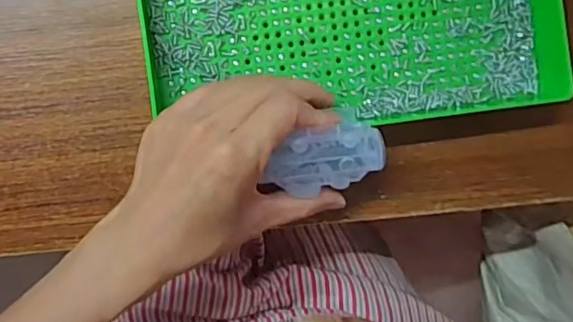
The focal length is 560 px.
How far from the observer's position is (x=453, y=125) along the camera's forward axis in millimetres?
380

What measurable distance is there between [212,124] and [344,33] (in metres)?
0.12

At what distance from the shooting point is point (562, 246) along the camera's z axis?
48.5 centimetres

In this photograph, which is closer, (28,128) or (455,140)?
(28,128)

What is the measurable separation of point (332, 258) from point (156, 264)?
0.23m

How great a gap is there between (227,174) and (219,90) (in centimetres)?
5.8

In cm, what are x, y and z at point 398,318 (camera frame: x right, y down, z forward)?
(8.8, 12.8, 49.2)

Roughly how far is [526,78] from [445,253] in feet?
1.50

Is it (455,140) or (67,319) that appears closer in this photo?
(67,319)

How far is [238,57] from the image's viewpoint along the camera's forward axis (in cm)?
34.6

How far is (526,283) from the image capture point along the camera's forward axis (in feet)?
1.93

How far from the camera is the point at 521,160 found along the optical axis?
39.4cm

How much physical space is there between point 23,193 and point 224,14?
173mm

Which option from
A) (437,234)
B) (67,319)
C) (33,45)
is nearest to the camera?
(67,319)

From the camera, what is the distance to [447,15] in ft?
1.20

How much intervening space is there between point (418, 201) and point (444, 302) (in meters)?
0.52

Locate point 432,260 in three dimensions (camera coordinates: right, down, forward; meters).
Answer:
(0.188, 0.131, 0.807)

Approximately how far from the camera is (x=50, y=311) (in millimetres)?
295

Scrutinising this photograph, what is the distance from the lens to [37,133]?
34.2 centimetres

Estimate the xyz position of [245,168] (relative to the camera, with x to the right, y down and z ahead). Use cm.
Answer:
(-2.1, 0.3, 27.7)

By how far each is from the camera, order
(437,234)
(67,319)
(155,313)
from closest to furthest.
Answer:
(67,319), (155,313), (437,234)

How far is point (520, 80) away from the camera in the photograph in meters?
0.38

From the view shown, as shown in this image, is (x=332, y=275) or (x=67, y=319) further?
(x=332, y=275)
